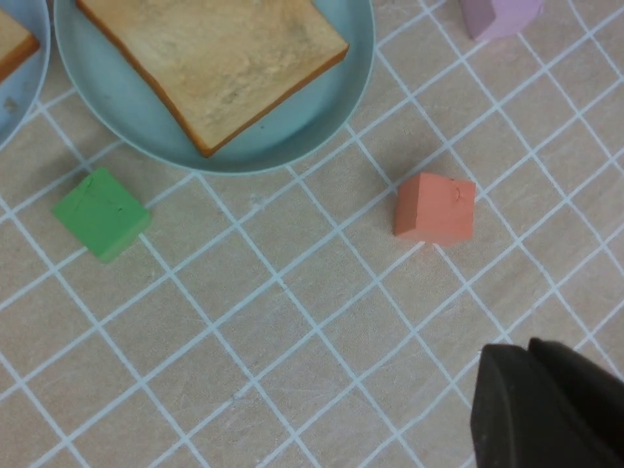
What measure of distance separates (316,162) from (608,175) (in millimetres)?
207

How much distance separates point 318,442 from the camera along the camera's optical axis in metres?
0.34

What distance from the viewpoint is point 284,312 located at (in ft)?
1.14

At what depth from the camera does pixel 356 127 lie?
37.7 cm

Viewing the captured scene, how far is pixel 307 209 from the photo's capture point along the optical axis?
361mm

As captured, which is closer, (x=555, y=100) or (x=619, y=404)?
(x=619, y=404)

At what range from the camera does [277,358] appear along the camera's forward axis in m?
0.34

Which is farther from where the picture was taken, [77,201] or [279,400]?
[279,400]

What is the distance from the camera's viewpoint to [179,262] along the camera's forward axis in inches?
13.36

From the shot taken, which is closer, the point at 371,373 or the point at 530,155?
the point at 371,373

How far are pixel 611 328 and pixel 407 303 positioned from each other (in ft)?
0.47

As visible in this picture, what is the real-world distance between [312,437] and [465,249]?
15.2cm

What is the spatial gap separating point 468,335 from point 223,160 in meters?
0.19

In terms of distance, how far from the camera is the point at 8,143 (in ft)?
1.08

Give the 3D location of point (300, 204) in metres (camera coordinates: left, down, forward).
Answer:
(0.007, -0.018, 0.360)

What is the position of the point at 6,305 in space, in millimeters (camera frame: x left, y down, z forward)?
(166, 39, 316)

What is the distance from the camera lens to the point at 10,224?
32.2 cm

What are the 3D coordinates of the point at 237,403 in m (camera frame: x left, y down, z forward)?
(0.043, 0.097, 0.334)

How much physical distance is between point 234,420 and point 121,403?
6.3 centimetres

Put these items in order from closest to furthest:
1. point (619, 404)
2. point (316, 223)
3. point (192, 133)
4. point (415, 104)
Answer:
point (619, 404) < point (192, 133) < point (316, 223) < point (415, 104)

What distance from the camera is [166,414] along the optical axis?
0.33m

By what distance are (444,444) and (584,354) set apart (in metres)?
0.11

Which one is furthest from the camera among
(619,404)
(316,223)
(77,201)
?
(316,223)
